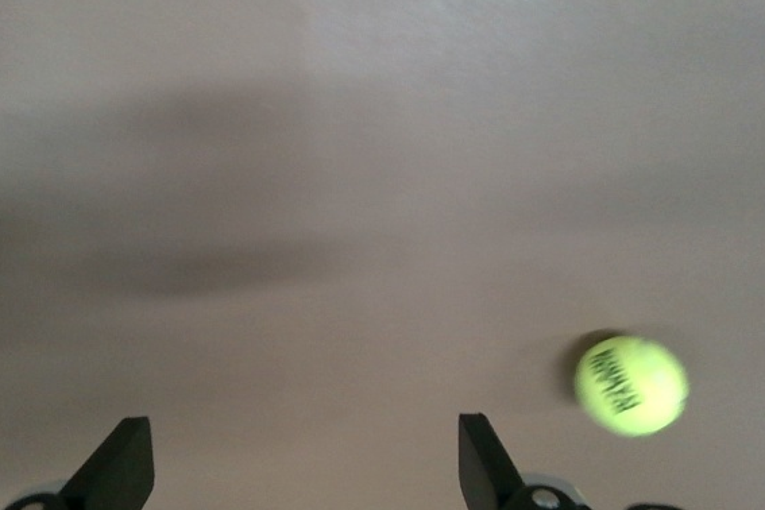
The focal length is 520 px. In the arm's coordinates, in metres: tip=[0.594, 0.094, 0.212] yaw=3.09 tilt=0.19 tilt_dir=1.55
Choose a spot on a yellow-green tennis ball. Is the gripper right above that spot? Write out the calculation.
Yellow-green tennis ball: pixel (629, 381)
Going straight down, the gripper lands at: (319, 227)
Error right in the image ≈ 0.215 m
Error up in the image ≈ -0.103 m
Image right, in the arm's axes = (cos(yaw), sin(yaw)) = (cos(3.09), sin(3.09)) = (-0.999, 0.052)
Image up, in the arm's axes = (-sin(yaw), cos(yaw)) = (-0.052, -0.999)
Move = error right × image right + error up × image up = 0.215 × (-0.999, 0.052) + (-0.103) × (-0.052, -0.999) = (-0.209, 0.114) m
Goal = tip + move = (0.594, 0.094) + (-0.209, 0.114) = (0.385, 0.208) m
Distance to move = √((-0.209)² + 0.114²) = 0.238 m
Lined up (within 0.02 m)? 0.238 ≥ 0.02, so no
